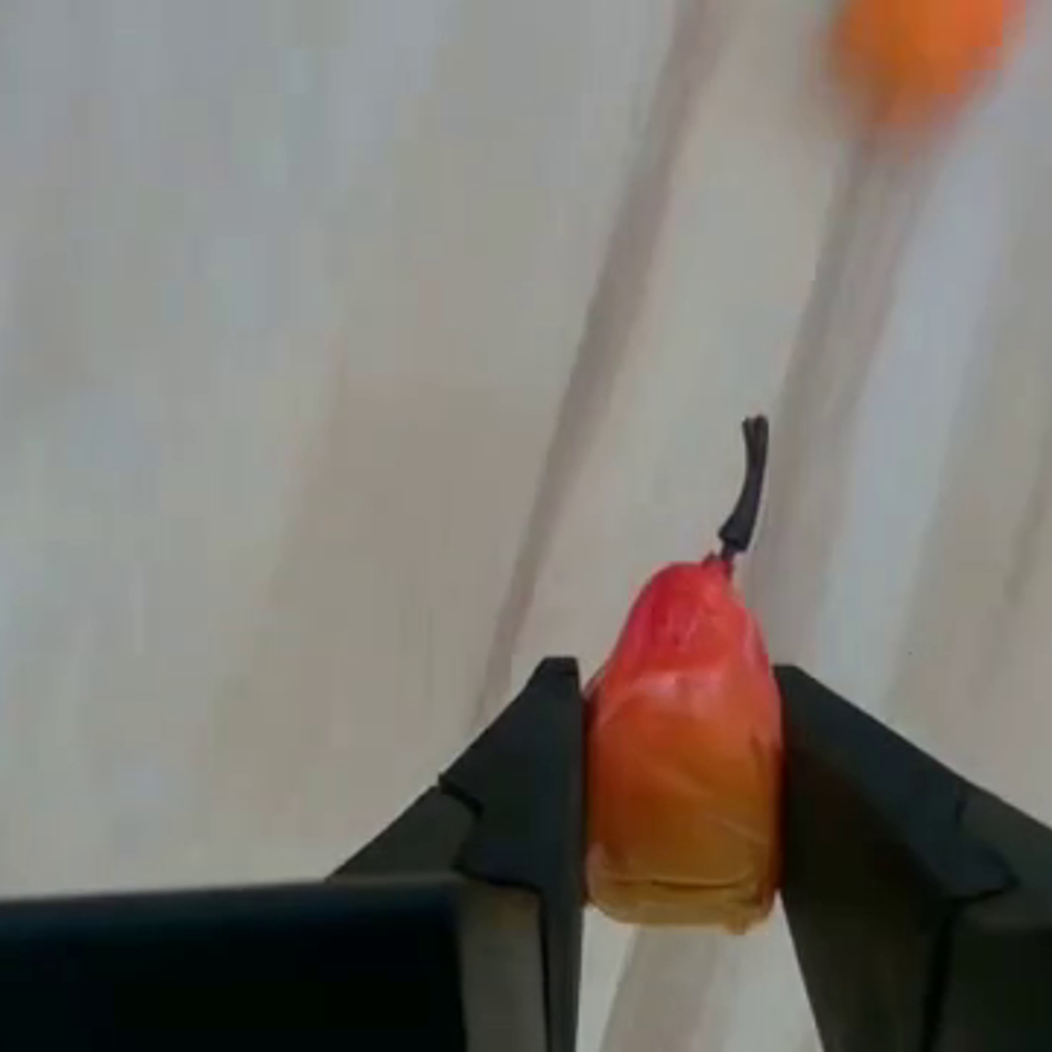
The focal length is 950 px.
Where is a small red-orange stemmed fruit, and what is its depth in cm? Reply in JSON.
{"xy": [682, 767], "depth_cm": 8.8}
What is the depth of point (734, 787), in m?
0.088
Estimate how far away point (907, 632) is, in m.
0.215
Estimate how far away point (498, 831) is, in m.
0.067
